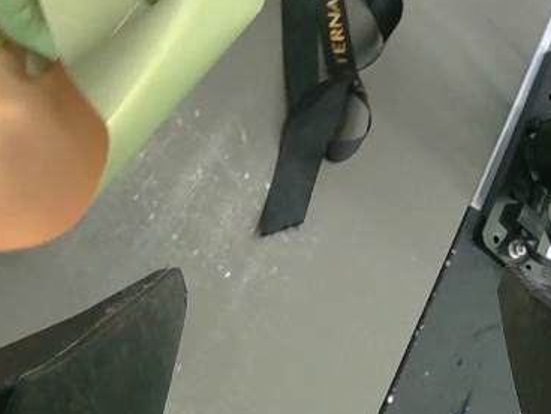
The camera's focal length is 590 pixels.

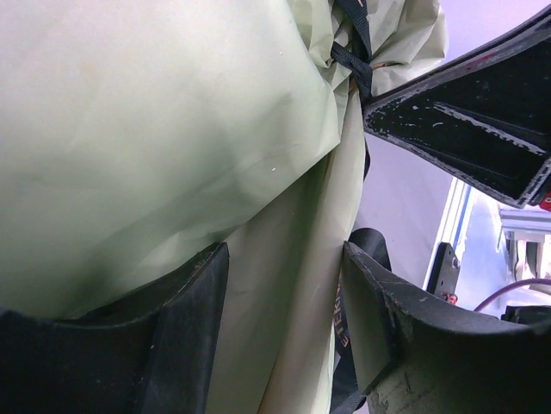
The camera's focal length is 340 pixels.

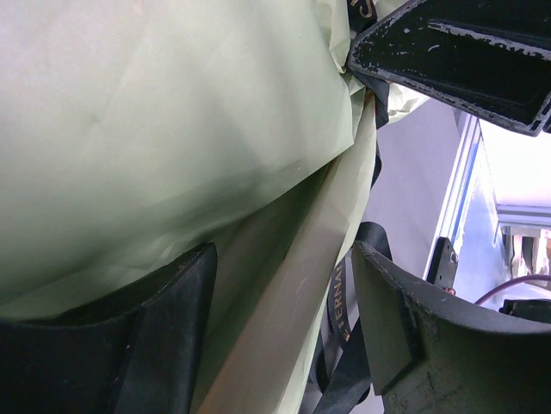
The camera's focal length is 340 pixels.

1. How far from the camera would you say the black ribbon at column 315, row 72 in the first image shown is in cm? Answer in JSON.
{"value_cm": 36.7}
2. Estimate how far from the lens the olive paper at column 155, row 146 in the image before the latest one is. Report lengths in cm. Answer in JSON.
{"value_cm": 10.5}
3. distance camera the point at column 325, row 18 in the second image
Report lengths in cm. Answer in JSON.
{"value_cm": 13.5}
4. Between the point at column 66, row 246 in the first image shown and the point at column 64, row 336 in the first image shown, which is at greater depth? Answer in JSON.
{"value": "point at column 66, row 246 in the first image shown"}
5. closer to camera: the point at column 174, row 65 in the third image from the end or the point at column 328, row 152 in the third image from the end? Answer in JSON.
{"value": "point at column 174, row 65 in the third image from the end"}
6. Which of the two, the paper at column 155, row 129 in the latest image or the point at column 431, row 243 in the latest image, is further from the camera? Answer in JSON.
{"value": "point at column 431, row 243 in the latest image"}
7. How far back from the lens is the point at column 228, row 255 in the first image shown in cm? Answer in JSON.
{"value_cm": 32.9}
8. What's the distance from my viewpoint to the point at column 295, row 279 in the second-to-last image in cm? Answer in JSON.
{"value_cm": 14.5}
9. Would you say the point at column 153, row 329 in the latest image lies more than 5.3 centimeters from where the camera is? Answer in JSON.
{"value": true}
